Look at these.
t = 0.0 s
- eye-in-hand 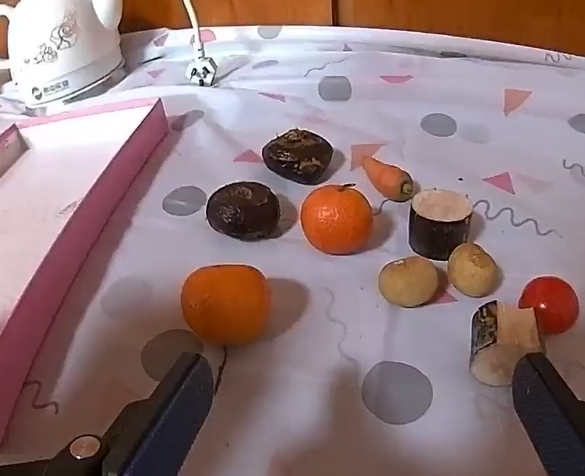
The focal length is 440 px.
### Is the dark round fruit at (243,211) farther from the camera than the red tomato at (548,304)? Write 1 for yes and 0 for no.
1

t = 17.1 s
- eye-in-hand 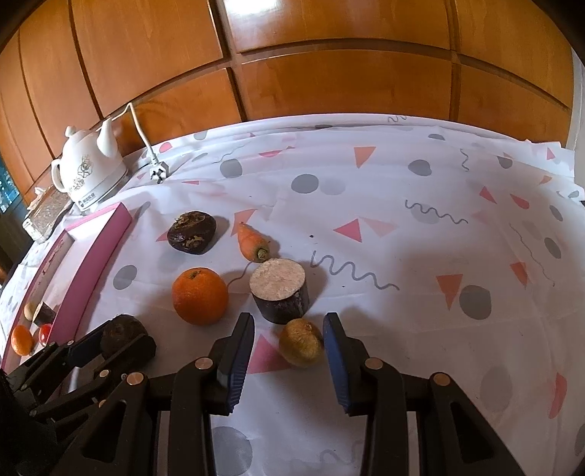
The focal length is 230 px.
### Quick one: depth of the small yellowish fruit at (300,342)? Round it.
Maybe 11 centimetres.

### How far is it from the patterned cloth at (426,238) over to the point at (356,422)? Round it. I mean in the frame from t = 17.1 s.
Just about 15 centimetres.

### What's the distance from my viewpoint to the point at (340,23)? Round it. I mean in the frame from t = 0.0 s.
About 51 centimetres from the camera.

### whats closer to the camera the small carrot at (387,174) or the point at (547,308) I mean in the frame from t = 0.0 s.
I'd say the point at (547,308).

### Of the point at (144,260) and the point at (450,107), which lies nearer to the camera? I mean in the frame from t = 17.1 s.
I'd say the point at (144,260).

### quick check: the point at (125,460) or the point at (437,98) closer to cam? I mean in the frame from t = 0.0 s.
The point at (125,460).

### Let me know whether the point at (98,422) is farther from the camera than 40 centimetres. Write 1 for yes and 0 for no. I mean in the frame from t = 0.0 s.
0

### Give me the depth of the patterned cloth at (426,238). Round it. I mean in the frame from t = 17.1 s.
Around 18 centimetres.

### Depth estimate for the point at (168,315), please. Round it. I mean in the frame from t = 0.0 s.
It's roughly 22 centimetres from the lens.

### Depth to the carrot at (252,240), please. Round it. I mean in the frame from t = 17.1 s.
18 centimetres, roughly.

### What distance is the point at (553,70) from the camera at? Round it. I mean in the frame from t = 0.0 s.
Depth: 41 centimetres.

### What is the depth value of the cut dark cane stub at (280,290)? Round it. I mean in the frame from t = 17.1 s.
It's 13 centimetres away.

